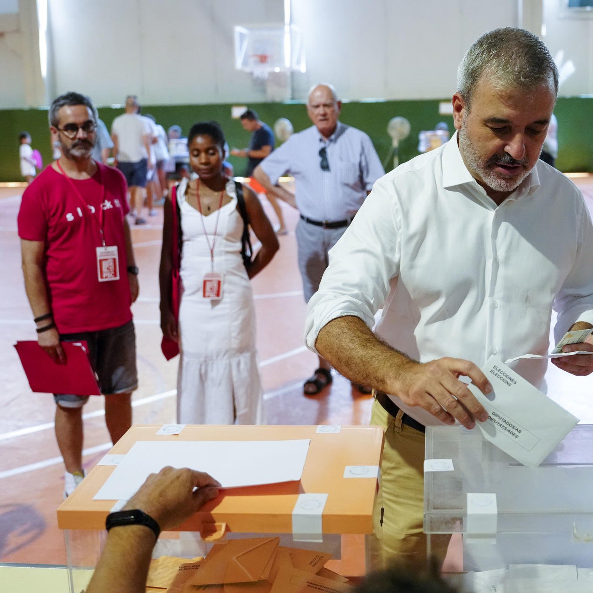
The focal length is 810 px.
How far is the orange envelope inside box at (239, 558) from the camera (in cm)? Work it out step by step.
Edge pixels: (188, 584), (279, 538)
Real size ≈ 22.3 cm
Size in pixels = sqrt((279 - 188)^2 + (584 - 538)^2) = 102 px
Distance = focal length * real size / size in pixels = 810 * 22.3 / 102 = 177.1 cm
